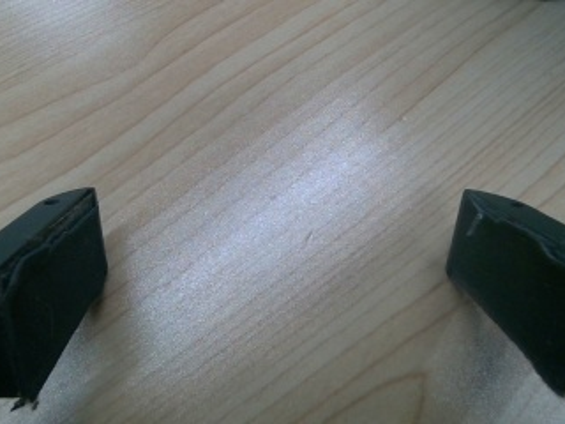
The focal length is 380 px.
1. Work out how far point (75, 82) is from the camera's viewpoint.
About 11.9 cm
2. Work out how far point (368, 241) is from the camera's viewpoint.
About 10.6 cm
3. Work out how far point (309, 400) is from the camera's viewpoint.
About 8.8 cm
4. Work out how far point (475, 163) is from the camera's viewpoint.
About 11.9 cm
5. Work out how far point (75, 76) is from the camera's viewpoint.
About 12.0 cm
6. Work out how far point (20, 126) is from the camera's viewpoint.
About 11.0 cm
